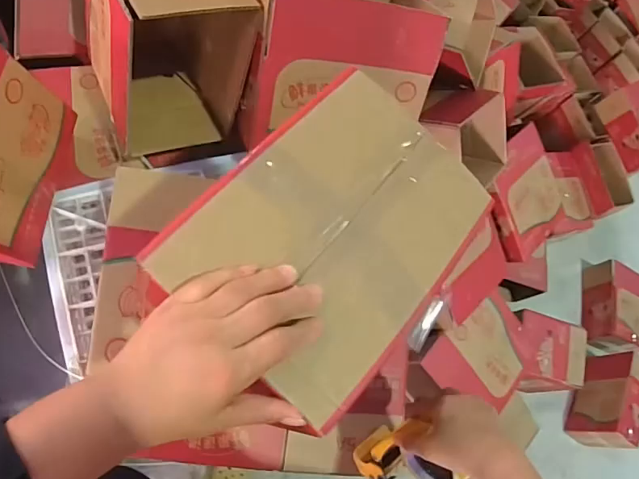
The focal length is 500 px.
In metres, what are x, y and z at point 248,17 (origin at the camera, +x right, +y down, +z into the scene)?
(-0.084, -0.311, 0.641)

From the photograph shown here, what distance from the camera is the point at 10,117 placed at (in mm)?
543

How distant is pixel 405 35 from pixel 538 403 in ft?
5.255

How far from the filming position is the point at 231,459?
559mm

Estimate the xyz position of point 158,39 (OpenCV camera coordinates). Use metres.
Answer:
(-0.300, -0.409, 0.904)

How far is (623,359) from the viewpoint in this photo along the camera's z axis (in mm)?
1509

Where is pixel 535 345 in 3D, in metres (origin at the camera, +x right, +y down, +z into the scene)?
(0.607, 0.265, 1.246)

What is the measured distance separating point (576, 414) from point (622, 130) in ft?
3.471

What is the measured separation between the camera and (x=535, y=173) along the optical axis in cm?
127.0

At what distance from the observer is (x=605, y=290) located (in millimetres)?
1691

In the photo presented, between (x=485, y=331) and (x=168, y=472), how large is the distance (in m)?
0.882

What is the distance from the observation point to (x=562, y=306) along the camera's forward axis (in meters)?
1.849

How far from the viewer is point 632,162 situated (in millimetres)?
1653

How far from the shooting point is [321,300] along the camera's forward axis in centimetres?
33.7

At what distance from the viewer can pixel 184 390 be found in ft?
0.869
